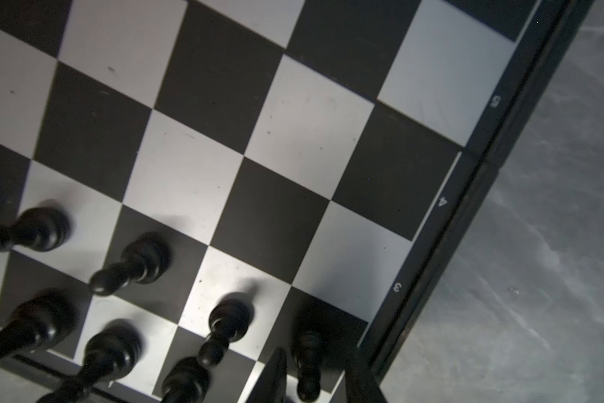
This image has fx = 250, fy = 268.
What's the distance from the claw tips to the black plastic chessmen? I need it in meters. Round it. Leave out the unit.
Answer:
0.07
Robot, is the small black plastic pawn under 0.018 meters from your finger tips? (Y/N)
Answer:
Y.
